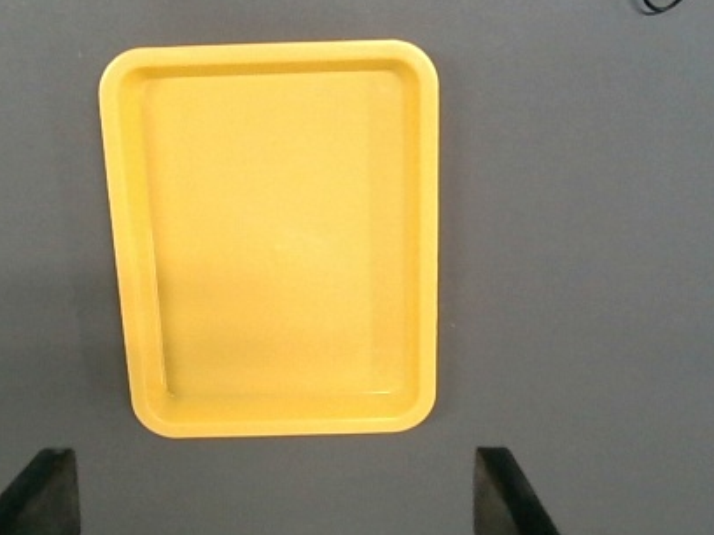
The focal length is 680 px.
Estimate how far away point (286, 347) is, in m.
0.605
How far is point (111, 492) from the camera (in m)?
0.647
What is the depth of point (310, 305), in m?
0.596
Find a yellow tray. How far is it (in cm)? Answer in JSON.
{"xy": [268, 240], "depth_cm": 58.2}
